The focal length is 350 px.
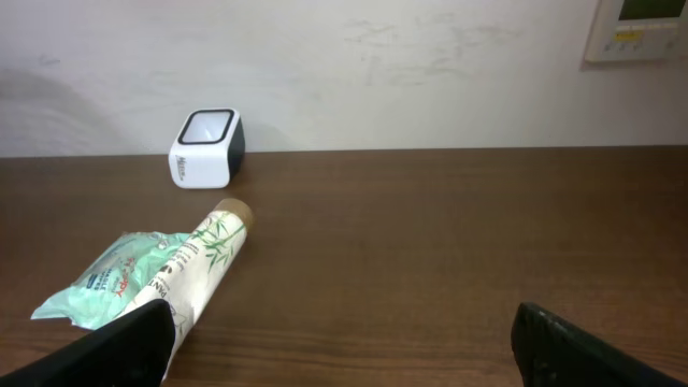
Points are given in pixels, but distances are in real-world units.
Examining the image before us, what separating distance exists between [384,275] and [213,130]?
355mm

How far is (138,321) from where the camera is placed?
0.080 metres

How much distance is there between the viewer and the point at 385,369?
10.34 inches

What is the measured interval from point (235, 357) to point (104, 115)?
1.867 ft

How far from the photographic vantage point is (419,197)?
0.475 metres

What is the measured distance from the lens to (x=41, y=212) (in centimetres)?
49.4

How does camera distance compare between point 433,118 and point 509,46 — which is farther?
point 433,118

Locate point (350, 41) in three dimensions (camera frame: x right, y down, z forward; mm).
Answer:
(16, -232, 535)

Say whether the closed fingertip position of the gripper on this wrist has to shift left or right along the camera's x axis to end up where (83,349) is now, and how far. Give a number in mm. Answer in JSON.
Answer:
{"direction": "left", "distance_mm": 49}

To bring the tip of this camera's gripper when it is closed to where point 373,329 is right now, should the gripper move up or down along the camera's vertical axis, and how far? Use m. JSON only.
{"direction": "down", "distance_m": 0.081}

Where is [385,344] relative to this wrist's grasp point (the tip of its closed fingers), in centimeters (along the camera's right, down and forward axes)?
(3.6, 8.8, 18.6)

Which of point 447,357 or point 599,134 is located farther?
point 599,134

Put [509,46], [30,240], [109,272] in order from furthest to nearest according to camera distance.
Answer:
1. [509,46]
2. [30,240]
3. [109,272]

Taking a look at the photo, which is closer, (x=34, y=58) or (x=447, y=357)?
(x=447, y=357)

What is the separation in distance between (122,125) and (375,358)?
62.4 cm

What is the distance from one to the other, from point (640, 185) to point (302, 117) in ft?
1.669

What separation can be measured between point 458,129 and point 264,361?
47.6 cm

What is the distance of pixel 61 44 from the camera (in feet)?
1.893

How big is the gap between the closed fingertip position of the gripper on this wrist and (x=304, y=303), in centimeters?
24.0

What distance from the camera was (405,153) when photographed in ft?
1.992

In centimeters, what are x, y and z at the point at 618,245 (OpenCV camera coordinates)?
(29.7, 5.7, 36.9)

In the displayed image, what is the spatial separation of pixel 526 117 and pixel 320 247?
41.7cm

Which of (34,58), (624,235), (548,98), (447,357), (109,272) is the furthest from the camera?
(34,58)

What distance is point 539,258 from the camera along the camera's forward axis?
358mm

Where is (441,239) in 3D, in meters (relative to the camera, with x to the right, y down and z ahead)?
(0.114, 0.053, 0.395)

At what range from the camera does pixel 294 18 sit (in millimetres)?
527

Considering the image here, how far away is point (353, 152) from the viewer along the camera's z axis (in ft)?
2.046
